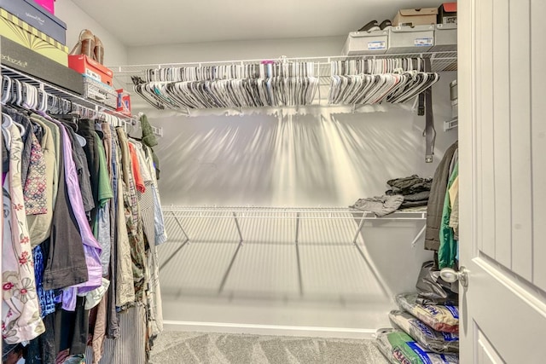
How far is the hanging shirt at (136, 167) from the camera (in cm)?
145.0
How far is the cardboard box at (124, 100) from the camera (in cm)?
162.1
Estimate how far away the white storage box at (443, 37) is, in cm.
159.9
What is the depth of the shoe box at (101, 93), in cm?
141.0
